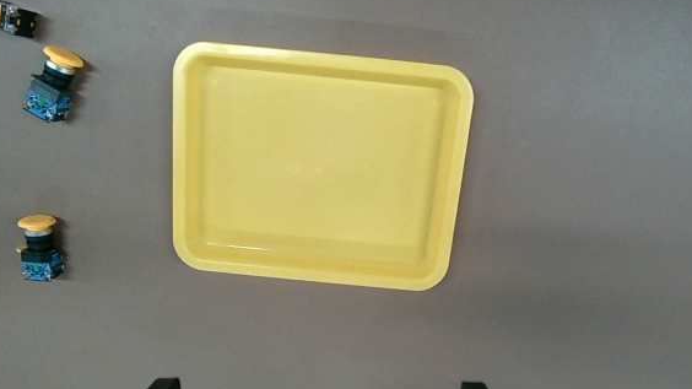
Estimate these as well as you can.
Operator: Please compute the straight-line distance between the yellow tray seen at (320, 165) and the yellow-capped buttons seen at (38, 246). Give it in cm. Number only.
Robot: 35.9
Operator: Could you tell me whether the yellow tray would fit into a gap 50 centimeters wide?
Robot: Yes
